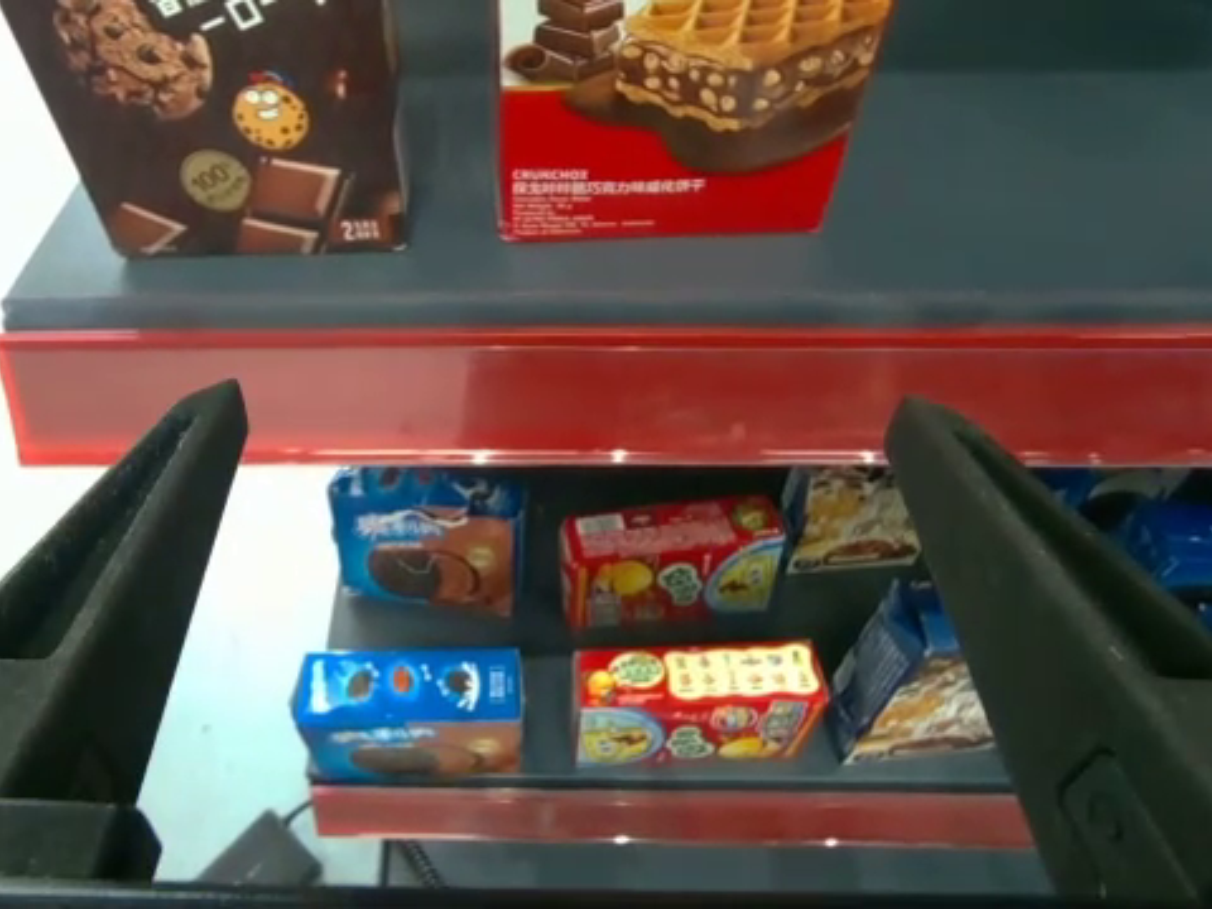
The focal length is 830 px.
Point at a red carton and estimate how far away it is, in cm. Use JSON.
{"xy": [683, 705], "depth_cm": 48.2}
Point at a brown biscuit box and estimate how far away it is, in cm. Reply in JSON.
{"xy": [223, 99], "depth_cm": 20.8}
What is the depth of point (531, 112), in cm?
21.2
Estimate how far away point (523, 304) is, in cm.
22.7
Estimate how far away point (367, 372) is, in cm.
23.0
